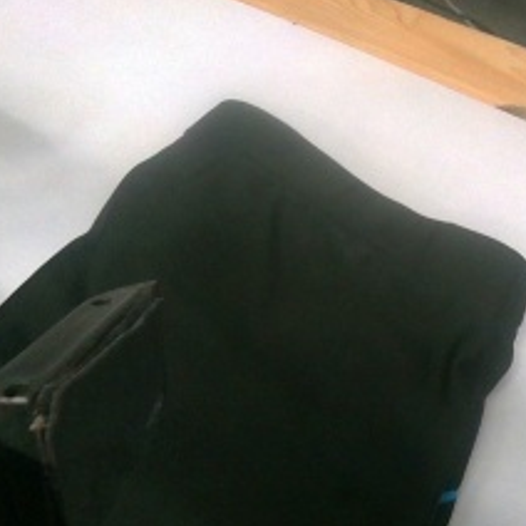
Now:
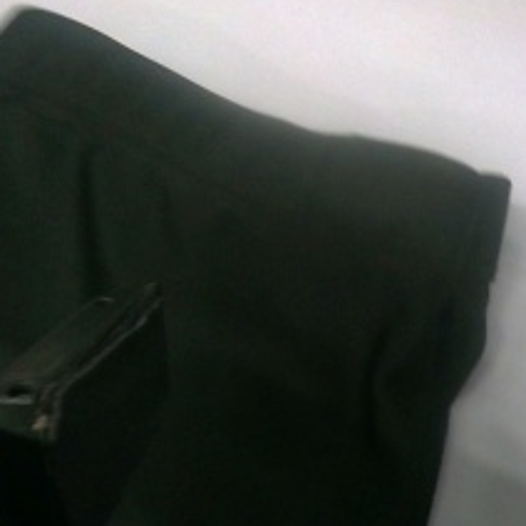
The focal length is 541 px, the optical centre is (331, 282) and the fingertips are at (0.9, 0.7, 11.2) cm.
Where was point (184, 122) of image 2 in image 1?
[342, 195]
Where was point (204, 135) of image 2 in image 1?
[354, 205]
